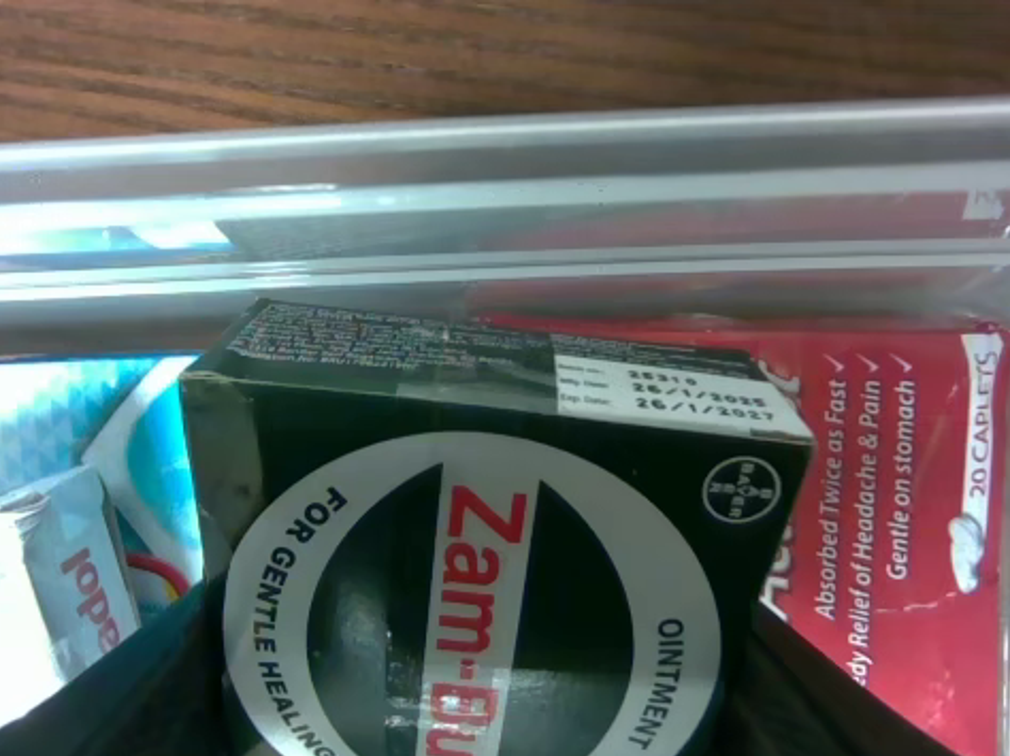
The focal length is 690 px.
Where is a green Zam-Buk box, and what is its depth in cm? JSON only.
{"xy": [499, 497], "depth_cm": 7.2}
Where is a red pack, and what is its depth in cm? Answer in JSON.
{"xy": [883, 586], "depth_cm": 10.9}
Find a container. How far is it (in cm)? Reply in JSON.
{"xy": [853, 222], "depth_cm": 13.7}
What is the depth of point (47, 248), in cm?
14.1
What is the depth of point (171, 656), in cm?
7.0
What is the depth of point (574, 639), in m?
0.076
